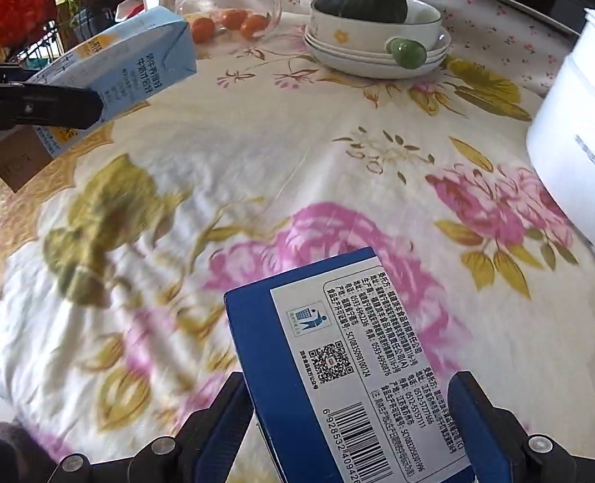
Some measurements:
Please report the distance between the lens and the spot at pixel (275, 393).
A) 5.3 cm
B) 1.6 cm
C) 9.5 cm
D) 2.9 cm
C

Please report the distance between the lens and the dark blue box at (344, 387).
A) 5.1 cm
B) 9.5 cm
B

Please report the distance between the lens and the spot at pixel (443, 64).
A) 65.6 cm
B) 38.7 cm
B

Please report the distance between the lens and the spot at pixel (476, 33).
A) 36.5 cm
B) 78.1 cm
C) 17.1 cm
A

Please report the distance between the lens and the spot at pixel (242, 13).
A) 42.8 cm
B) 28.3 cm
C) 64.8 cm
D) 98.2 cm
A

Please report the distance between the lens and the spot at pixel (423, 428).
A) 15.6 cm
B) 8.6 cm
B

